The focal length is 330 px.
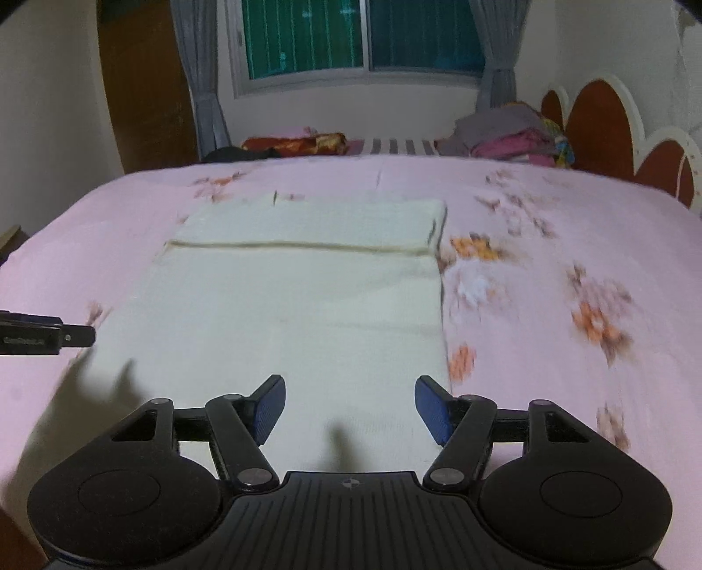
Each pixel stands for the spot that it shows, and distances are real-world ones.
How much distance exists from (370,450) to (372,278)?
0.187m

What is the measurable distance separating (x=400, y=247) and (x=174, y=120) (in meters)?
2.369

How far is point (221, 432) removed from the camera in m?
0.073

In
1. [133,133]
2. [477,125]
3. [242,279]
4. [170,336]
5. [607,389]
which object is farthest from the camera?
[133,133]

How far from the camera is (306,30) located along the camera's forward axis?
60.49 inches

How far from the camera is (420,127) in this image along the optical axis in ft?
6.051

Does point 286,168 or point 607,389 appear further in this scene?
point 286,168

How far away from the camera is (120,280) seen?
0.373 meters

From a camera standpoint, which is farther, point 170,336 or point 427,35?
point 427,35

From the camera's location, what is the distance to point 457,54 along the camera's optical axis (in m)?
1.538

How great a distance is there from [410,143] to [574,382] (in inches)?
74.43

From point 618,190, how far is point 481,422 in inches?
32.81

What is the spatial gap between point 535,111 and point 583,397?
189.7 centimetres

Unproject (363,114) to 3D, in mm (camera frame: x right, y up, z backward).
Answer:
(81, 1198, -1840)

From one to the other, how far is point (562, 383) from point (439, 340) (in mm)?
117

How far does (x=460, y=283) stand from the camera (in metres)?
0.339

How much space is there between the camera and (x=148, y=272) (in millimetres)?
382

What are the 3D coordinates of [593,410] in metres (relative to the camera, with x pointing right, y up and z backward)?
(0.198, -0.088, -0.202)

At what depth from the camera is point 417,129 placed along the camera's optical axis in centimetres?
185.4

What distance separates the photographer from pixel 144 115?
1829 mm

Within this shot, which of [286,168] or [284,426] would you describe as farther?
[286,168]

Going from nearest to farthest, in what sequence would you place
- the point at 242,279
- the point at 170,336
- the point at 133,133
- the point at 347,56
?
the point at 170,336, the point at 242,279, the point at 347,56, the point at 133,133

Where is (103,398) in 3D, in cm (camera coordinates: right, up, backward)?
(-22.7, -8.8, -22.7)
